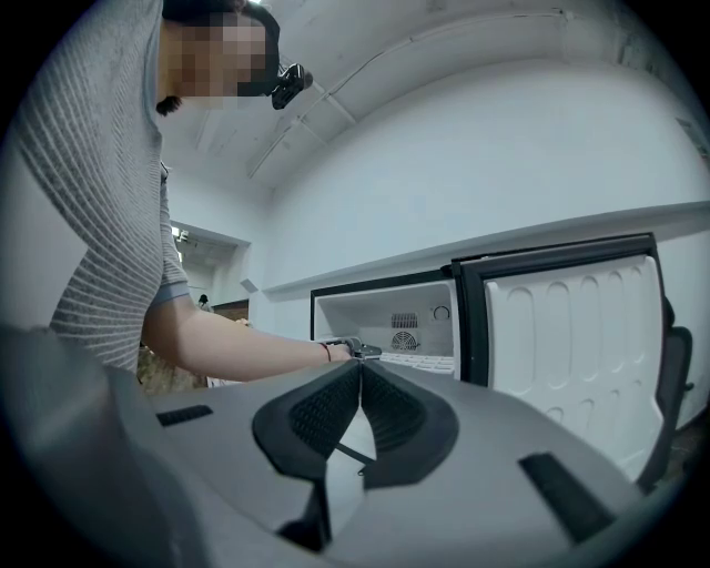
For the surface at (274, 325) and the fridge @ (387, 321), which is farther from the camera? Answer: surface at (274, 325)
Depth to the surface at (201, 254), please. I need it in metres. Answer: 4.05
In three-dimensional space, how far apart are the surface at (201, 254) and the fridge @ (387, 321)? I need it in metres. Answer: 6.10
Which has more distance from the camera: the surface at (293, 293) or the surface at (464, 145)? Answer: surface at (293, 293)
